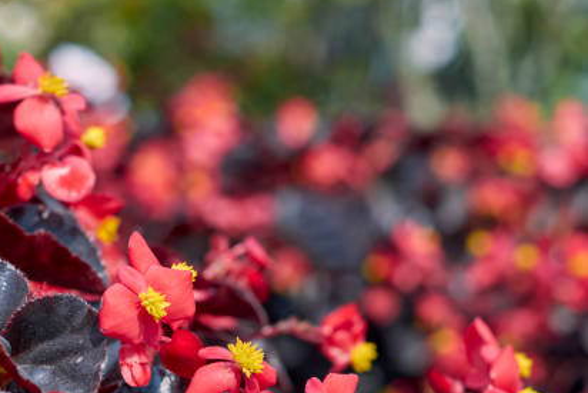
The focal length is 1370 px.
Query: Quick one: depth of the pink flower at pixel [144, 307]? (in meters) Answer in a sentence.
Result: From the viewpoint of this photo, the pink flower at pixel [144, 307] is 0.428 m away.
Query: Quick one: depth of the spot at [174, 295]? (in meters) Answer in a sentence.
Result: From the viewpoint of this photo, the spot at [174, 295] is 0.433 m away.
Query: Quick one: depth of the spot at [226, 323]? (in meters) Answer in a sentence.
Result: From the viewpoint of this photo, the spot at [226, 323] is 0.540 m away.
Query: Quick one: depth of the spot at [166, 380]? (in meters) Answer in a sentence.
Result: From the viewpoint of this photo, the spot at [166, 380] is 0.455 m away.
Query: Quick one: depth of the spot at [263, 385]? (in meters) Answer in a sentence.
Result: From the viewpoint of this photo, the spot at [263, 385] is 0.436 m away.
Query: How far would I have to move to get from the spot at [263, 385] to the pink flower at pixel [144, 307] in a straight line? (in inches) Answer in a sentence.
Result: Taking depth into account, the spot at [263, 385] and the pink flower at pixel [144, 307] are 1.8 in apart.
